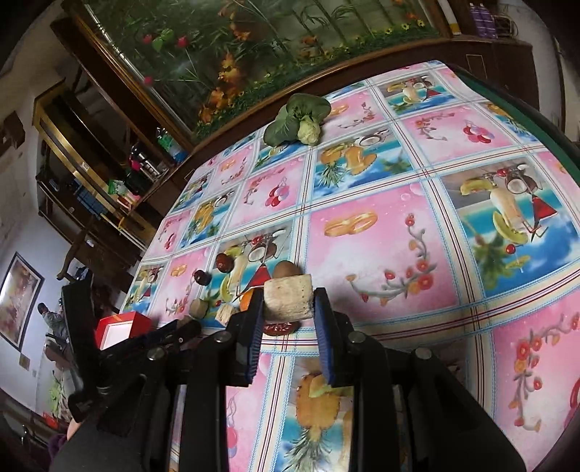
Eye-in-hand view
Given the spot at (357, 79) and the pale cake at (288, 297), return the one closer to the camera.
the pale cake at (288, 297)
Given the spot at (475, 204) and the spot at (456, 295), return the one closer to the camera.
the spot at (456, 295)
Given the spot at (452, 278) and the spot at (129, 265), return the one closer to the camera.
the spot at (452, 278)
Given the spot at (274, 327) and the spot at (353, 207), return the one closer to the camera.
the spot at (274, 327)
